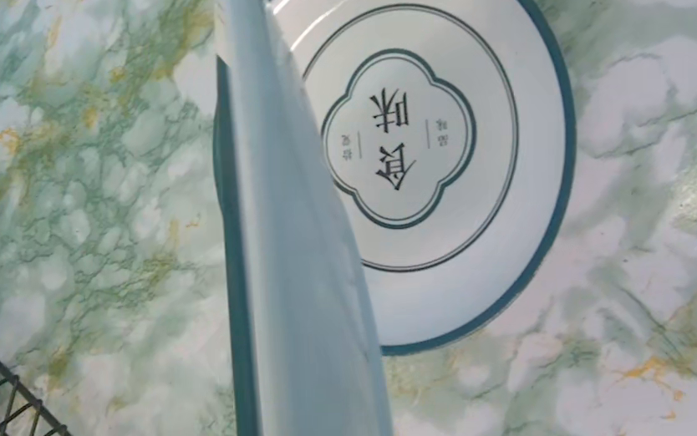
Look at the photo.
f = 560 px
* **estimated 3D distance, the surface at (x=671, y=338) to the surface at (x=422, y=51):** 15 cm
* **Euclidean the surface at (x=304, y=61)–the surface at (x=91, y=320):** 23 cm
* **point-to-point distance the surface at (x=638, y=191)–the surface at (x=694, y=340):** 6 cm
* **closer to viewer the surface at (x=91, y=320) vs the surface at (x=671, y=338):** the surface at (x=671, y=338)
